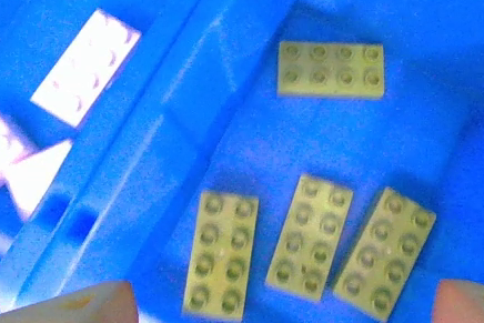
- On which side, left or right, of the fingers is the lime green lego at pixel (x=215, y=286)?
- That's left.
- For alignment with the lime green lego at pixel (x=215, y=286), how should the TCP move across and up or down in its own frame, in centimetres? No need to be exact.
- The gripper should go 3 cm left and 10 cm down.
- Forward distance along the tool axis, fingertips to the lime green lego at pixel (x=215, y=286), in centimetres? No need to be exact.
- 10 cm forward.
